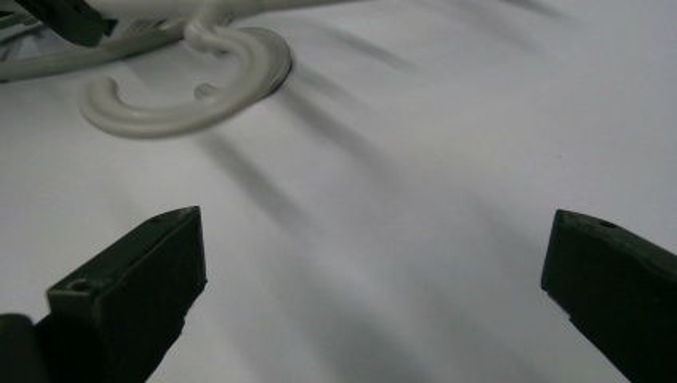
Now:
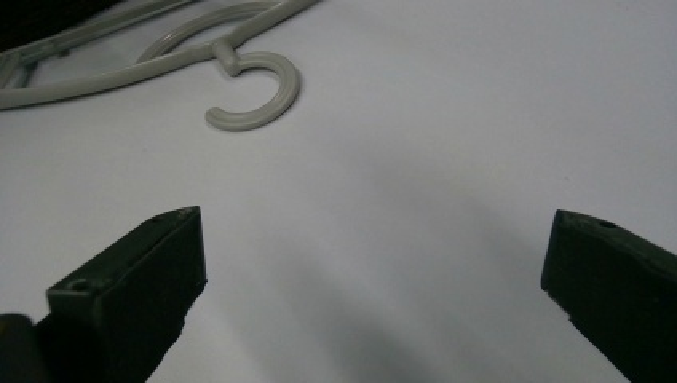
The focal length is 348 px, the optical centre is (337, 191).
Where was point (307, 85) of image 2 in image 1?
[297, 63]
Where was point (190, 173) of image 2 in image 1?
[175, 153]
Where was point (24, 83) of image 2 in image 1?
[3, 57]
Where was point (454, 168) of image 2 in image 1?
[447, 153]
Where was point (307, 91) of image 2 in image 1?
[297, 70]
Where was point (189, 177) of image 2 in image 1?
[173, 158]
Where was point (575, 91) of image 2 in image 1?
[575, 76]
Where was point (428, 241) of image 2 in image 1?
[418, 228]
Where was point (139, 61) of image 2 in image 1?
[124, 36]
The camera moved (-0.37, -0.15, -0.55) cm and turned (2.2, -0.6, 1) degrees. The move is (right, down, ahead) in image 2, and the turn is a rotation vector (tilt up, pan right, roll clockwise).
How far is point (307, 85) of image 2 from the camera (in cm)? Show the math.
In image 1: (297, 63)
Lens distortion: small
Without the rotation = (297, 63) rotated by (-2.2, 0.6, -1) degrees = (299, 79)
Parallax in x = 299 - 307 = -8 px, too small to triangulate
Depth ≈ 21.9 cm
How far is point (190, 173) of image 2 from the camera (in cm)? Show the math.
In image 1: (175, 153)
Lens distortion: small
Without the rotation = (175, 153) rotated by (-2.2, 0.6, -1) degrees = (179, 169)
Parallax in x = 179 - 190 = -11 px
Pixels from centre = 179 - 337 = -158 px
Depth = (focal length · move right - pixels from centre · move ahead) / parallax = (348 · (-0.37) - (-158) · (-0.55)) / (-11) = (-128.76 - 86.9) / (-11) = -215.66 / (-11) = 19.6 cm
